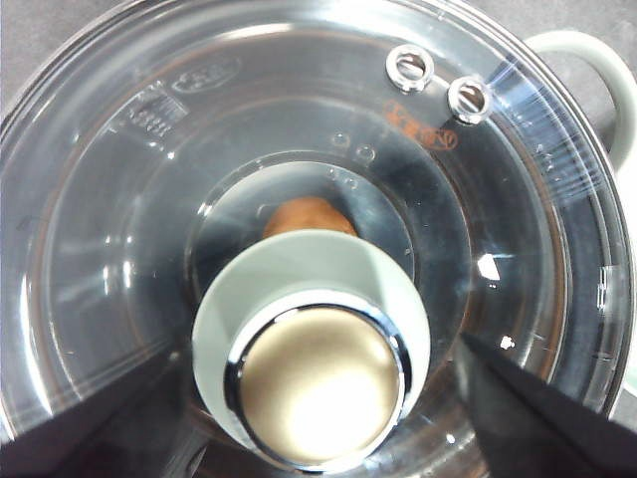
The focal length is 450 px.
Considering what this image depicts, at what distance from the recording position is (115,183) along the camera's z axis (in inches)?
7.85

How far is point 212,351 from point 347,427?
4.4 centimetres

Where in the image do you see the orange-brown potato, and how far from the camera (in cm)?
[309, 215], 21.8 cm

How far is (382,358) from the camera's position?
0.361 ft

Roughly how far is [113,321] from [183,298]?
4.2 centimetres

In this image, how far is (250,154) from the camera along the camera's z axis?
247 millimetres

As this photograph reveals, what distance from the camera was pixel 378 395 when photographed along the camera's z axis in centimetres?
11.1

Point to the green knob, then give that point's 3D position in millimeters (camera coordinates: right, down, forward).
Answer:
(313,354), at (-4, 28, 109)

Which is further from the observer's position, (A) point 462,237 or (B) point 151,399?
(A) point 462,237

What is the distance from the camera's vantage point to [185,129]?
0.214 metres

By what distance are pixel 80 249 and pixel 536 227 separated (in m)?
0.196

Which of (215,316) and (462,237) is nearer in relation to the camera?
(215,316)

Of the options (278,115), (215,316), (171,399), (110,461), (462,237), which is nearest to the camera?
(110,461)

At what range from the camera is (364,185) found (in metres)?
0.262

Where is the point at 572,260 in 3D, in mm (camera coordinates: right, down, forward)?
(97, 9, 183)

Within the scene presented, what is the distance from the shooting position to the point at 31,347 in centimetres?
17.2

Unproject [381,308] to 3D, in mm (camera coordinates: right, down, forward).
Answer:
(13, 18, 114)

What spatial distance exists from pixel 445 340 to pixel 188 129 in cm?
18.3

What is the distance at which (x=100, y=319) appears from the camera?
0.212 m
